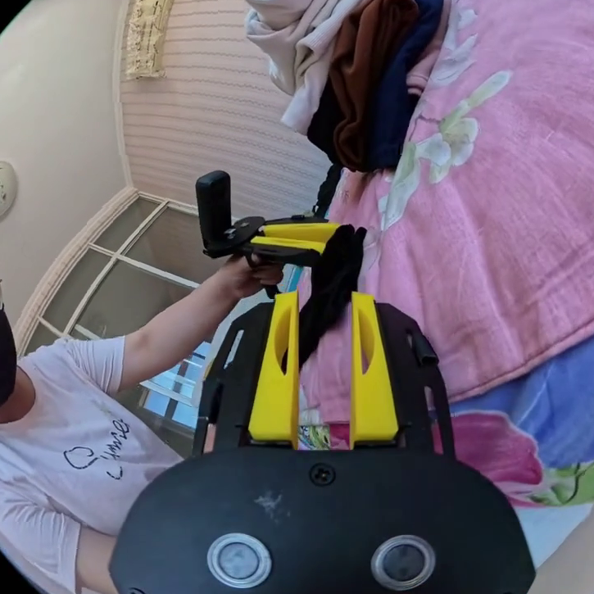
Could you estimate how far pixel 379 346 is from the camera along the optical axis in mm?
82

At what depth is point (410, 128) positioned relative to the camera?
0.164m

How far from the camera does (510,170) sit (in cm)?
5.7

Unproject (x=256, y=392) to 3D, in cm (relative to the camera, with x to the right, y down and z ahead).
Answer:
(-1.4, 3.1, 7.3)

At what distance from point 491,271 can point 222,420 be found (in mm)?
105

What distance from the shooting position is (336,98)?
0.198m

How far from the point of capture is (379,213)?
0.631ft

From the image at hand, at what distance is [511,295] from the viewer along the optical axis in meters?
0.053

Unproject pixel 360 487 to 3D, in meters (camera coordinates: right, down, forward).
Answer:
(0.013, 0.043, 0.040)

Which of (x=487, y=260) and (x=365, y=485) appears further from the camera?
(x=487, y=260)

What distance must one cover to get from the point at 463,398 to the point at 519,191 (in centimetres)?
8.0

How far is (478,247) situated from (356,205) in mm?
236

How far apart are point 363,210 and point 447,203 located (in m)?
0.157

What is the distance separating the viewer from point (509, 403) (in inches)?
1.84

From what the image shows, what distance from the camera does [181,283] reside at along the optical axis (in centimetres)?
193.9

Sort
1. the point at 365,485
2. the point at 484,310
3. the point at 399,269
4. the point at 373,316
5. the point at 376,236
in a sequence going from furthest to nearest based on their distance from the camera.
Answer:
1. the point at 376,236
2. the point at 399,269
3. the point at 373,316
4. the point at 484,310
5. the point at 365,485

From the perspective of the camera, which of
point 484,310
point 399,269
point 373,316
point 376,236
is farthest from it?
point 376,236

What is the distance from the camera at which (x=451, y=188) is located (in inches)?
3.73

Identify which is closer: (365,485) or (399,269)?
(365,485)

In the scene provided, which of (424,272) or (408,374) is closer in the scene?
(408,374)

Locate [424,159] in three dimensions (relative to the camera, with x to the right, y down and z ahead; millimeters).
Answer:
(90, -100, 131)

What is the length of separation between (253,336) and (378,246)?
0.121 metres

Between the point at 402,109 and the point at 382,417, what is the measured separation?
0.250 metres
